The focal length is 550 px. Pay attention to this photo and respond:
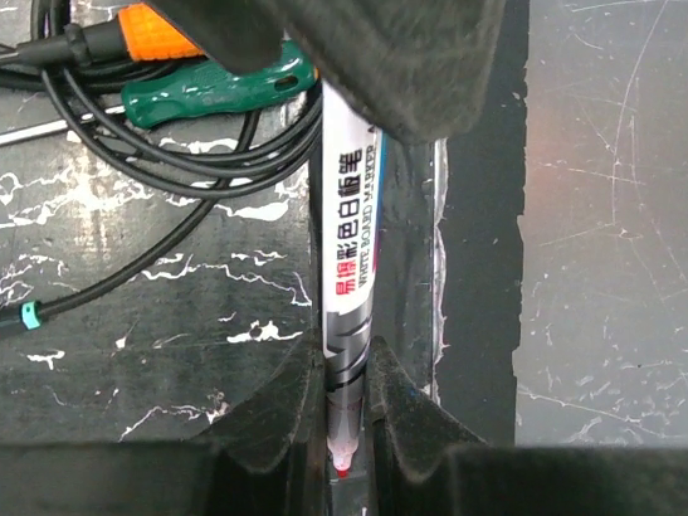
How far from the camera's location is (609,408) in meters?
0.350

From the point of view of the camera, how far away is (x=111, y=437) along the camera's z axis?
10.87 inches

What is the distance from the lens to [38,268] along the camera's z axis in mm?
258

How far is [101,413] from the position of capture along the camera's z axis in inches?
10.77

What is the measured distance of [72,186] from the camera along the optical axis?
258 millimetres

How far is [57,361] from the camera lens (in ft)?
0.871

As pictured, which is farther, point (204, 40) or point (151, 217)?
point (151, 217)

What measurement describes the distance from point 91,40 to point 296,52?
0.278 feet

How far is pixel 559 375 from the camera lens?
1.104 ft

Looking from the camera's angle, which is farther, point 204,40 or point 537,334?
point 537,334

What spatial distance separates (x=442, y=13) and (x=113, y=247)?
0.239m

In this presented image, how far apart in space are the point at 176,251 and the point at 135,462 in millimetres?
250

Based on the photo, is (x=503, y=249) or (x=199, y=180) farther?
(x=503, y=249)

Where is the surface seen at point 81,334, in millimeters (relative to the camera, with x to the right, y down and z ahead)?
(-129, 37, 267)

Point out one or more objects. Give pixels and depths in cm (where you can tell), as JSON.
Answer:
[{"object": "red nib", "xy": [342, 475]}, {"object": "marker", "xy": [349, 258], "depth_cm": 10.1}]

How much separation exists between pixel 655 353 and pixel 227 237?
287mm

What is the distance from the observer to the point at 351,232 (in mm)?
98

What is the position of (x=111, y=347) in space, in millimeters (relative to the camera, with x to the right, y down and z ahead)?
(-116, 45, 271)
